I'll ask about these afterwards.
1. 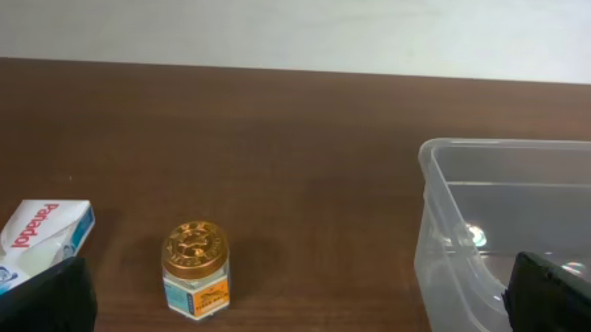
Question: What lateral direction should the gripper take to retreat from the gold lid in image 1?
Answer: right

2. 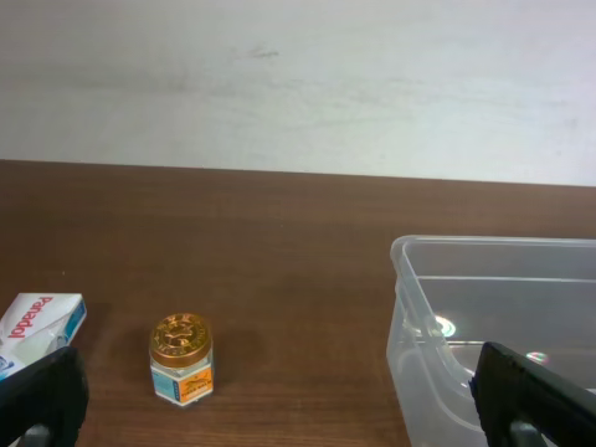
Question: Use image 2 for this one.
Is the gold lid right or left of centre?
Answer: left

